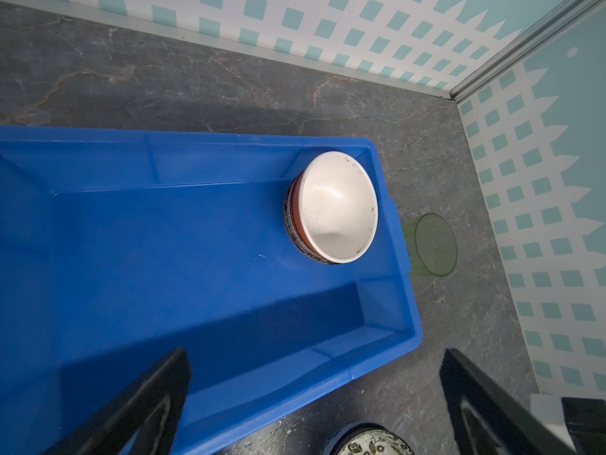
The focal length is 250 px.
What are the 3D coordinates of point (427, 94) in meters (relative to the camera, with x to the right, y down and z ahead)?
(0.288, -0.286, 0.565)

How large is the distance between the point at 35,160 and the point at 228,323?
0.22 m

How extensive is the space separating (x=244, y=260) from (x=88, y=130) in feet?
0.61

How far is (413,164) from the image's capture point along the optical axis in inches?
19.47

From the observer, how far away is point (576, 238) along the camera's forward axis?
0.47m

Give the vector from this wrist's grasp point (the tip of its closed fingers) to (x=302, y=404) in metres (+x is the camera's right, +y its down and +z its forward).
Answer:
(-0.003, 0.096, 0.132)

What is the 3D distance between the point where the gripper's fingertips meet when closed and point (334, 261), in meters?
0.18

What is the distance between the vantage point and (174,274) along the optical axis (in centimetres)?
29.0

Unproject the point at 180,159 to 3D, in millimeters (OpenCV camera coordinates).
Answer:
(-120, -63, 254)

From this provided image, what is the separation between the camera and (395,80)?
560 mm

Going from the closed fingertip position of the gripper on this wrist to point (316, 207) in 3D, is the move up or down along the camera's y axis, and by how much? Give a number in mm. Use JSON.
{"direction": "up", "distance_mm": 72}

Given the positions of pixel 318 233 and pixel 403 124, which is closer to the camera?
pixel 318 233

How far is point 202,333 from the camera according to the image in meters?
0.29

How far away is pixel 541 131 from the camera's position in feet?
1.65

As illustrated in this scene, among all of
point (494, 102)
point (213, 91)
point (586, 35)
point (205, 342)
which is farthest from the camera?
point (494, 102)

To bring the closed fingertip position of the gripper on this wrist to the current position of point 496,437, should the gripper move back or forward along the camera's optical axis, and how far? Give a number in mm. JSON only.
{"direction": "back", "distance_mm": 29}

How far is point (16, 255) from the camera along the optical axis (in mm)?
201

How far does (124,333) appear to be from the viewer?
0.26m

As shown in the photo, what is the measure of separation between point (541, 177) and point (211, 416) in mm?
693

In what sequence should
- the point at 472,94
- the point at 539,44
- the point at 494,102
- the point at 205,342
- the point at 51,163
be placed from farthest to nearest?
the point at 472,94, the point at 494,102, the point at 539,44, the point at 205,342, the point at 51,163

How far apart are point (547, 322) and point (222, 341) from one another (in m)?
0.66

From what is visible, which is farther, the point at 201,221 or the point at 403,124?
the point at 403,124

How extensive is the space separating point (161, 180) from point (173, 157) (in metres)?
0.05

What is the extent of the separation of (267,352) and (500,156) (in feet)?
2.12

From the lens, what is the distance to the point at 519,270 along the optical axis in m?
0.56

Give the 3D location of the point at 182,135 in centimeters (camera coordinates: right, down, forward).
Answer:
(-10.8, -7.8, 23.1)

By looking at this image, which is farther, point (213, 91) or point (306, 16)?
point (306, 16)
